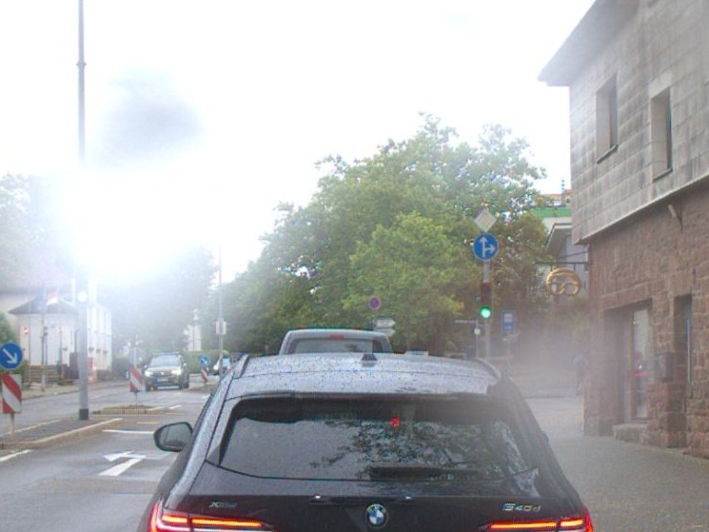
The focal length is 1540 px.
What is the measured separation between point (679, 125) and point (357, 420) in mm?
15770

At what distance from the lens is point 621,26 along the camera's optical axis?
2365 cm

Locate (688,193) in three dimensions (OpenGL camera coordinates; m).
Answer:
(4.56, 0.93, -20.99)

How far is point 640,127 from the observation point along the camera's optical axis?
22310 millimetres

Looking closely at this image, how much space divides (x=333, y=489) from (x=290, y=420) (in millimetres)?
301

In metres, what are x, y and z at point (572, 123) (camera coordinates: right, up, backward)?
(3.88, 2.42, -27.48)

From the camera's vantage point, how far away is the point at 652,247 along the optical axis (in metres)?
22.9

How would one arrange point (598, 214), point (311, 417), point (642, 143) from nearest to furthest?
point (311, 417)
point (642, 143)
point (598, 214)

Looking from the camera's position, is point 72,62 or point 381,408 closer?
point 381,408

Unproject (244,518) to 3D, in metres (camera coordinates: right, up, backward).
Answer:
(-0.39, -0.86, -5.44)

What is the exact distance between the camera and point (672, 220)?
21786 millimetres

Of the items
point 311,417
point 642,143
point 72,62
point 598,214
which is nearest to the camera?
point 311,417

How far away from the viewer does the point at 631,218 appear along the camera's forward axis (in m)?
24.1

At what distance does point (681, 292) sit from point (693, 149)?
237cm

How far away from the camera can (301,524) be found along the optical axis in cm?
539

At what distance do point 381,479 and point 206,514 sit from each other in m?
0.63

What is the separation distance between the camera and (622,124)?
2352 centimetres

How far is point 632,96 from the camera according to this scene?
75.0 feet

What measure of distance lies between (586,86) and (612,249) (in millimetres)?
2844

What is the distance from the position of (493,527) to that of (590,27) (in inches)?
775

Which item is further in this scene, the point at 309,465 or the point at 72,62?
the point at 72,62

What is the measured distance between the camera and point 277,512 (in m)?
5.44
